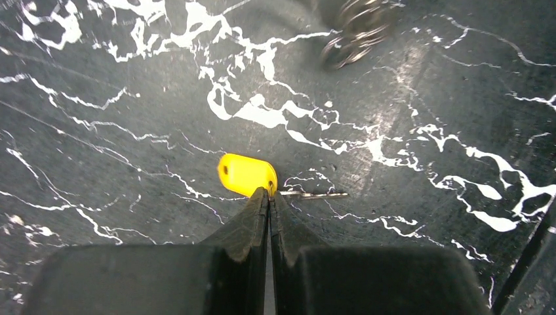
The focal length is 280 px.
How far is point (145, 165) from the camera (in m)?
0.183
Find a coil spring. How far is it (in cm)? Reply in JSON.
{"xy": [362, 24], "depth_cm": 16.7}
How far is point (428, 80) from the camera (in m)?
0.167
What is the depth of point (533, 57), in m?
0.162
